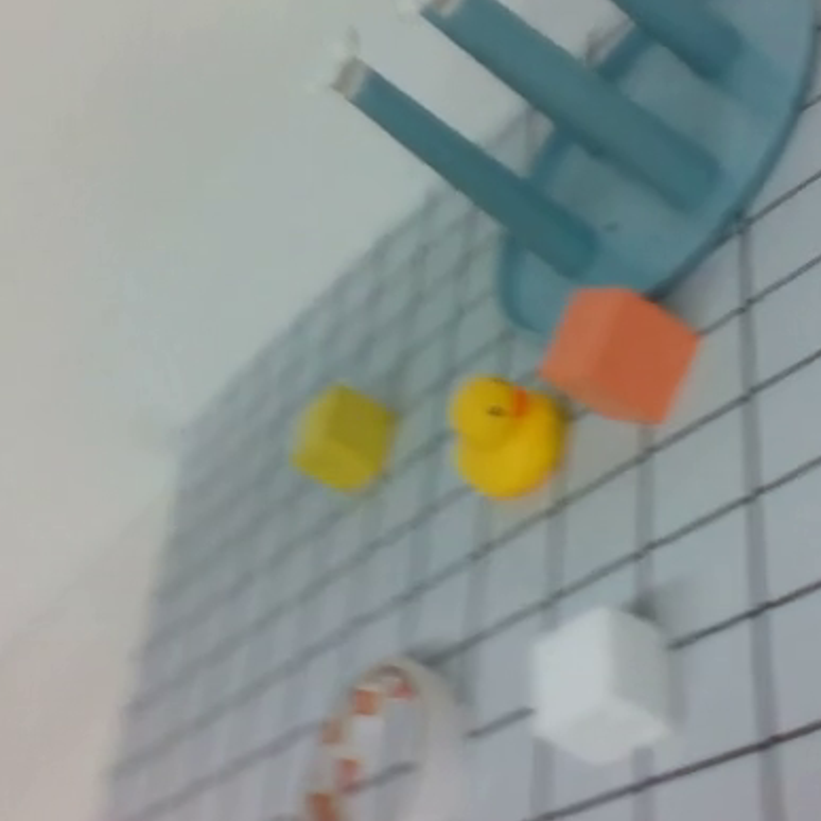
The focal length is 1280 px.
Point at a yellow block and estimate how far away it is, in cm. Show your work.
Position in the image: (346, 440)
Opposite edges: (328, 484), (359, 391)
Size in pixels = √((359 − 328)² + (484 − 391)²) = 98 px
True size ≈ 4.8 cm
Distance from the camera = focal length × true size / size in pixels = 1280 × 4.8 / 98 = 62.7 cm
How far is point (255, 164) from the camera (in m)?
0.771
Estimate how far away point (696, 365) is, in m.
0.431
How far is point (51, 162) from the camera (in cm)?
78.3
